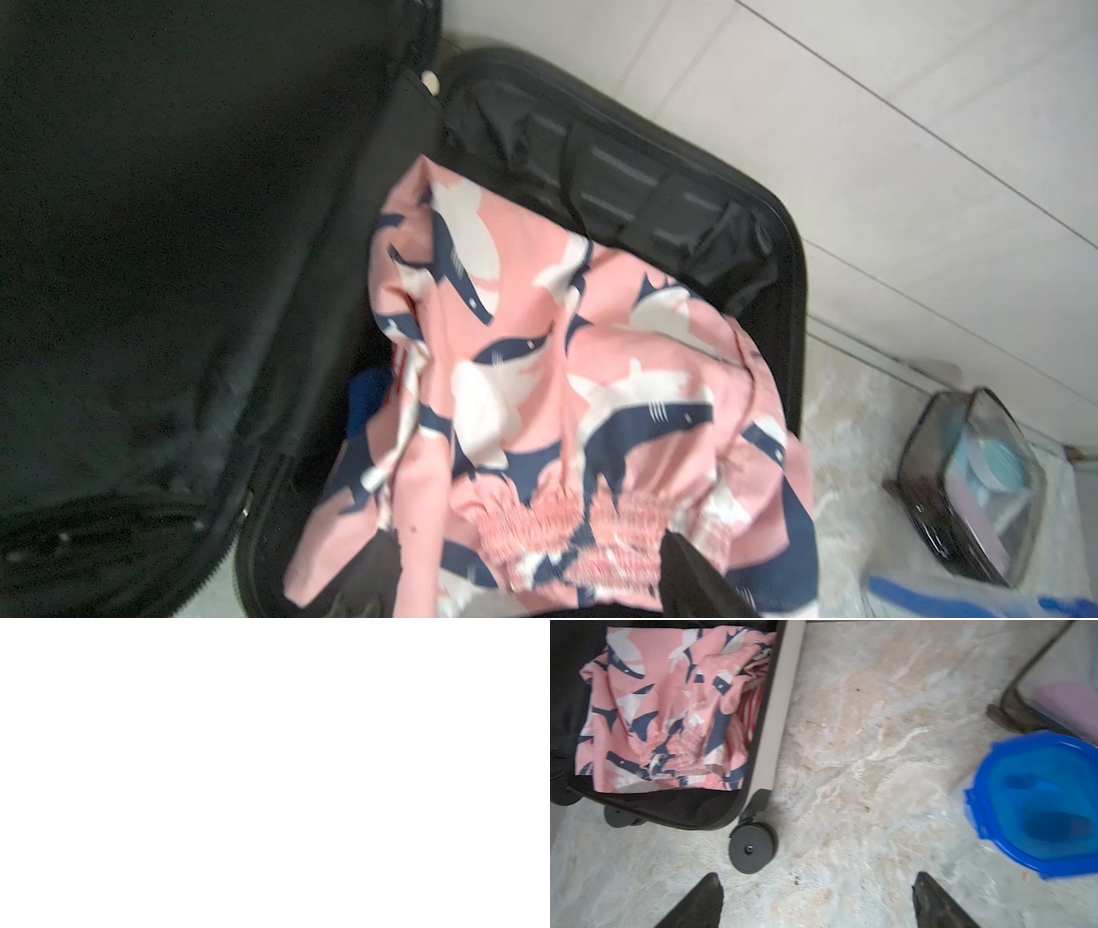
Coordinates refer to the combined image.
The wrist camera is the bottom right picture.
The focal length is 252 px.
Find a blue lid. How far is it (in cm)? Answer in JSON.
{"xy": [1052, 801], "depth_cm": 18.4}
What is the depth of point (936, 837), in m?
0.30
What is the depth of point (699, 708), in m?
0.31
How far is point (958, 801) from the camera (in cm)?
30.6
